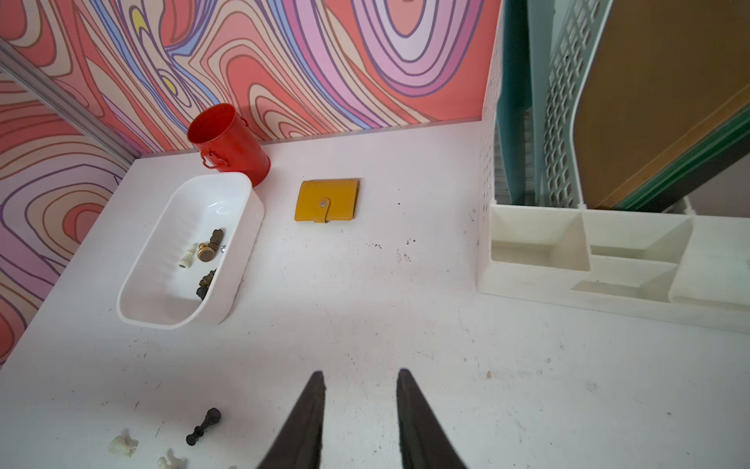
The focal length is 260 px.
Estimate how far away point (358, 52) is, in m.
0.438
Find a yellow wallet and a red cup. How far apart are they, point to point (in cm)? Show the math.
Yellow wallet: pixel (326, 201), depth ≈ 44.3 cm
Red cup: pixel (238, 157), depth ≈ 47.3 cm
Offset in the image plane ≈ 18.0 cm
Depth offset = 47.3 − 44.3 = 3.0 cm
Total distance = √(offset in the image plane² + depth offset²) = √(18.0² + 3.0²) = 18.2 cm
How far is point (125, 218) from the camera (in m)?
0.577
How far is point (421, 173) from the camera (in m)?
0.444
